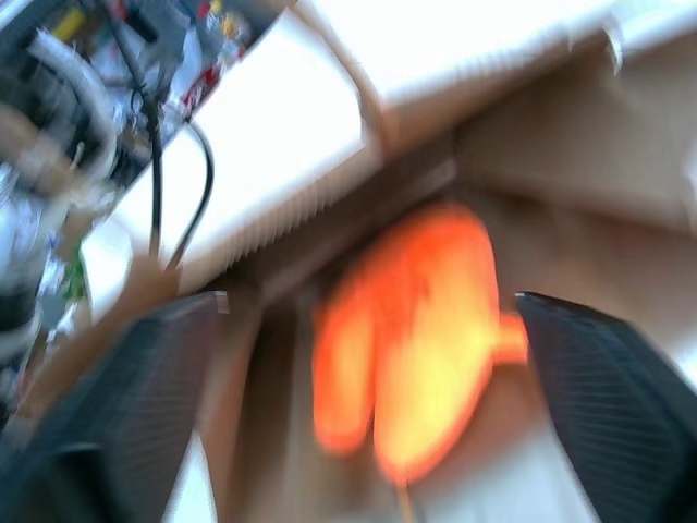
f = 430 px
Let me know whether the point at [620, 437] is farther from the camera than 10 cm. No
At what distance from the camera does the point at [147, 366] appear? 6.4 cm
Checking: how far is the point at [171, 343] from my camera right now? 7.1 cm
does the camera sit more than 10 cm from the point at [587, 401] No
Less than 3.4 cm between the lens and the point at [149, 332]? No
